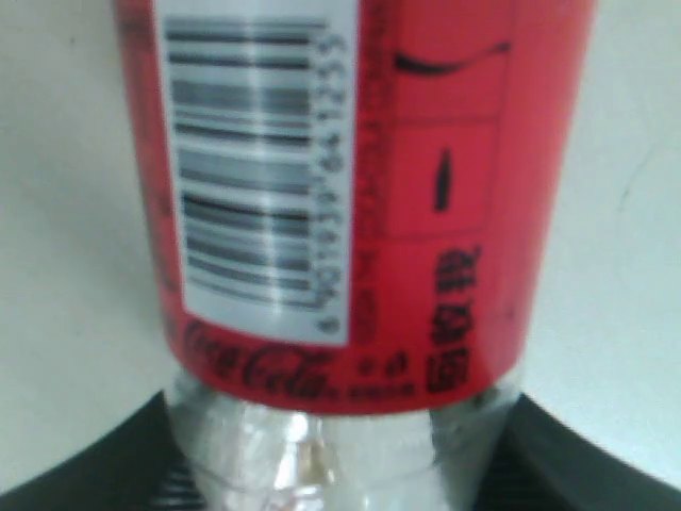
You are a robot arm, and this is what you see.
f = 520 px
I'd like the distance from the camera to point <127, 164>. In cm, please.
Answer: Point <127, 164> sits about 10.8 centimetres away.
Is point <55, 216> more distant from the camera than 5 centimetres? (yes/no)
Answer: yes
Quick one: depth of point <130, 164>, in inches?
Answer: 4.3 inches.
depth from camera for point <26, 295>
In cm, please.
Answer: 11.5 centimetres, roughly.
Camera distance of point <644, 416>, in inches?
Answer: About 6.3 inches.
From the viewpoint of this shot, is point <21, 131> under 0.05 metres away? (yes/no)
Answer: no
